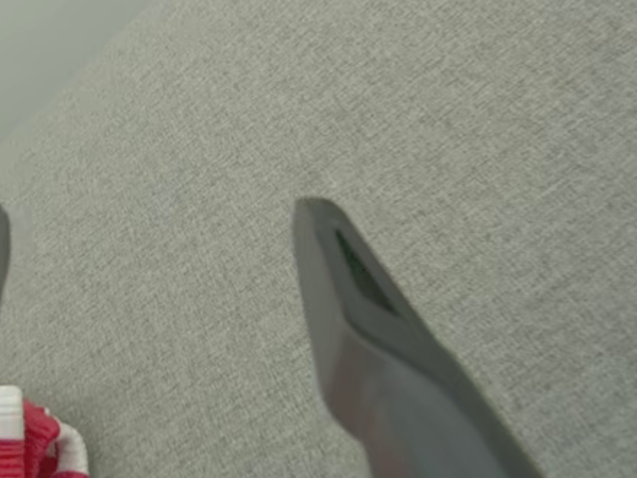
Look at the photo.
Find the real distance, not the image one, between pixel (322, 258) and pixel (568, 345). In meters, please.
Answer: The distance is about 0.113 m.
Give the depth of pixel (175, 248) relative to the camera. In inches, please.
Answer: Roughly 10.6 in from the viewpoint.
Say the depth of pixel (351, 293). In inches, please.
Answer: Roughly 3.6 in.
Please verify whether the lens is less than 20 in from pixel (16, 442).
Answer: Yes.
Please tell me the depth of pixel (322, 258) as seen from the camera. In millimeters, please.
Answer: Somewhere near 99 mm.
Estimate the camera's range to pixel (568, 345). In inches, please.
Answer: Depth: 7.6 in.
